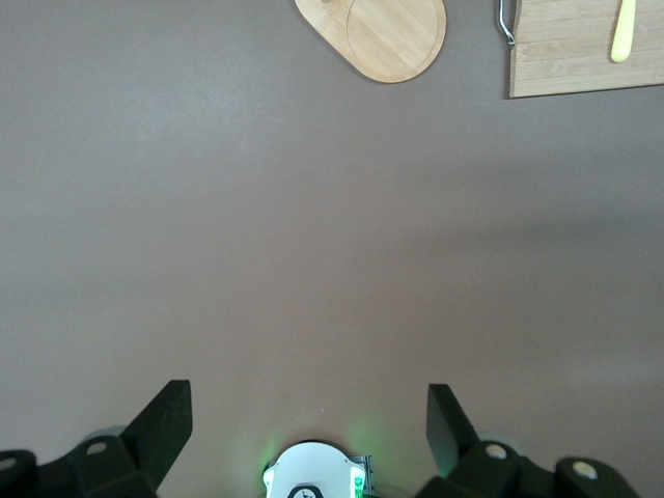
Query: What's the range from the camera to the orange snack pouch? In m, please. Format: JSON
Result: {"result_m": null}
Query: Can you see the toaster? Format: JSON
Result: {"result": false}
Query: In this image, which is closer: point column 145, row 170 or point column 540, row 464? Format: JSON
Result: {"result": "point column 145, row 170"}
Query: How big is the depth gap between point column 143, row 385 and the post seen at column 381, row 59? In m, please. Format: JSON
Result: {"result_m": null}
